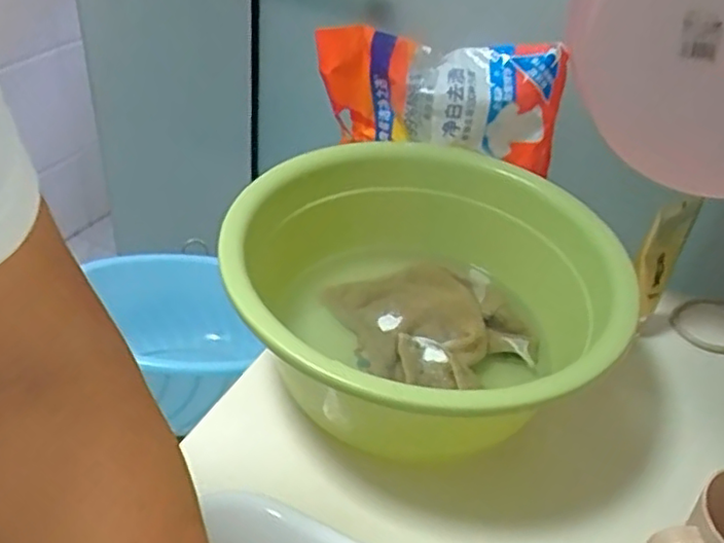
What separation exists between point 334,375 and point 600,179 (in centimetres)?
40.8

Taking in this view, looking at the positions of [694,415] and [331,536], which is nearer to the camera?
[331,536]

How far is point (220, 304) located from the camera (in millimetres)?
1054

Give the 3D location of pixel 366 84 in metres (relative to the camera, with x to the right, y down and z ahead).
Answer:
(0.005, -0.193, 0.693)

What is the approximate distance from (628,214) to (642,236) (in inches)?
1.28

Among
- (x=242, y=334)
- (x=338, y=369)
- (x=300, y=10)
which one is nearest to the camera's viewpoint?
(x=338, y=369)

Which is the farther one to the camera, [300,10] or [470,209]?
[300,10]

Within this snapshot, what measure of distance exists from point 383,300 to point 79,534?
1.392 feet

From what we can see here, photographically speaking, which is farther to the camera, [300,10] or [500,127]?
[300,10]

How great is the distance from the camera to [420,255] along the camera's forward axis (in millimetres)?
722

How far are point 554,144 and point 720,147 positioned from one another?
161 millimetres

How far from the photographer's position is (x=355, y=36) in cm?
67.2

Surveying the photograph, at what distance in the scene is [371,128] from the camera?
723 millimetres

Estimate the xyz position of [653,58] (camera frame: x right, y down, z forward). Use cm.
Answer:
(24.5, -17.9, 55.6)

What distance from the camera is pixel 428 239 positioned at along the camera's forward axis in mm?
716

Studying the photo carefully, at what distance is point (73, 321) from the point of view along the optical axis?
28.0 cm

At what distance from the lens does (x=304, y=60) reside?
80.9cm

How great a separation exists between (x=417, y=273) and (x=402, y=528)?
10.79 inches

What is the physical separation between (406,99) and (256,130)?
1.011 ft

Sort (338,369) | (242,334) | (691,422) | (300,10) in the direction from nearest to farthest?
(338,369), (691,422), (300,10), (242,334)

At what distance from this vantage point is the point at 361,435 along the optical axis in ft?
1.83

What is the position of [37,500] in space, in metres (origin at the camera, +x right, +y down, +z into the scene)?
(-0.122, 0.086, 0.257)

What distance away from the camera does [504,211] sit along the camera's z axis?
675mm
